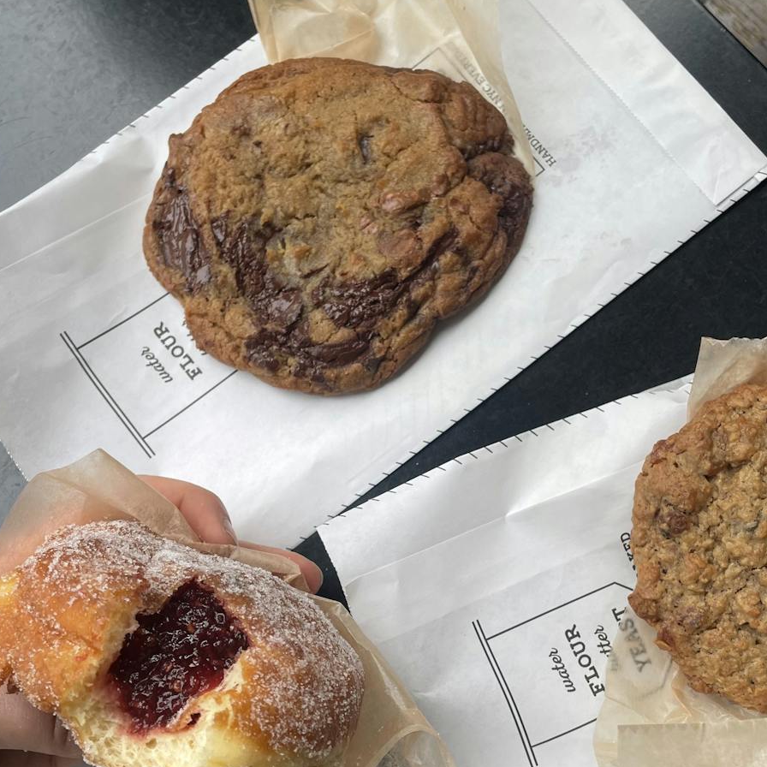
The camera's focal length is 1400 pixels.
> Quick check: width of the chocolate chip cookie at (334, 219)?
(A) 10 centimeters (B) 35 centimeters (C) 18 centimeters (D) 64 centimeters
A
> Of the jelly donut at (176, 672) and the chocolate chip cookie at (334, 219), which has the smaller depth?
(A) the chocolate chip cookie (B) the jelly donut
B
